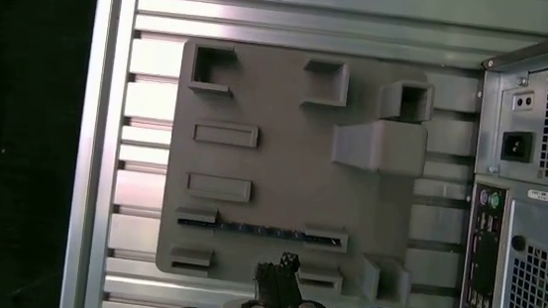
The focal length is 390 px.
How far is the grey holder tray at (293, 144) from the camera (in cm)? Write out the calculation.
Real span: about 21.5 cm
Edges: (170, 153), (412, 184)
Span in pixels = sqrt((412 - 170)^2 + (184 - 153)^2) = 244 px
Distance = focal length * real span / span in pixels = 390 * 21.5 / 244 = 34.4 cm
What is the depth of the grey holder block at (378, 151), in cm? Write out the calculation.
Real span: about 2.7 cm
Edges: (376, 171), (382, 120)
Span in pixels = sqrt((382 - 376)^2 + (171 - 120)^2) = 51 px
Distance = focal length * real span / span in pixels = 390 * 2.7 / 51 = 20.6 cm
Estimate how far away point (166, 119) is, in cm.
35.4
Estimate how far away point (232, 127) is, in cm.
33.5
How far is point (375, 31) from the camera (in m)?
0.35
